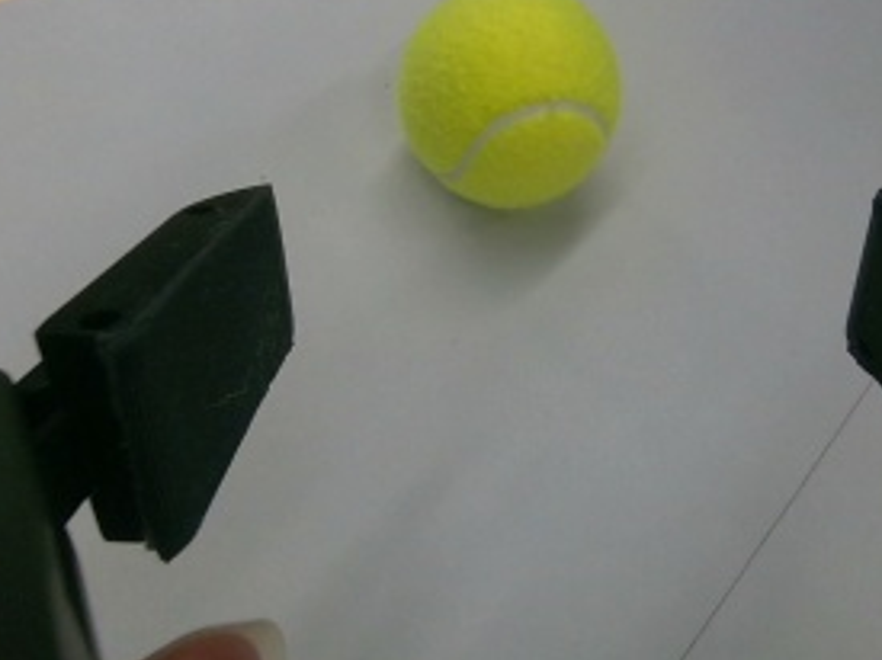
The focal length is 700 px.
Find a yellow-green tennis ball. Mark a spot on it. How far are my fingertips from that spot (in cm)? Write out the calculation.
Where the fingertips would meet: pixel (556, 254), depth ≈ 10.8 cm
Yellow-green tennis ball: pixel (511, 91), depth ≈ 18.0 cm
Forward = object depth − fingertip depth = 18.0 − 10.8 = 7.2 cm
Right of the fingertips ≈ -0.8 cm
Down from the fingertips ≈ -4.5 cm
Straight-line distance = √(forward² + right² + down²) = √(7.2² + (-0.8)² + (-4.5)²) = 8.5 cm
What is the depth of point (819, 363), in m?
0.220
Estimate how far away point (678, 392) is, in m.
0.207
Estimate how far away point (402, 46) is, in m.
0.258
